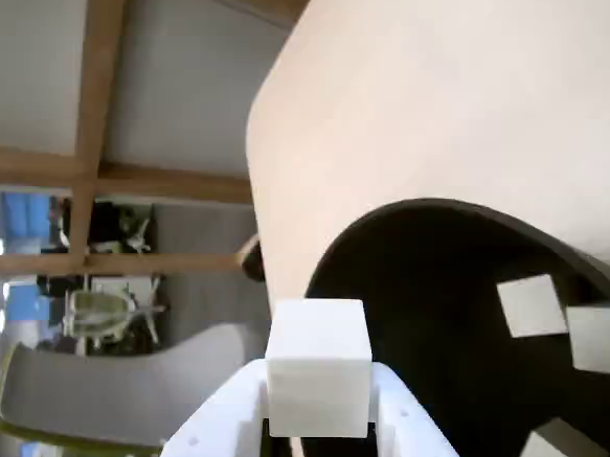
* **black pot pixel:** (404, 314)
* **distance camera to pixel (470, 311) (m):** 0.21
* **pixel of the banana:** Not found
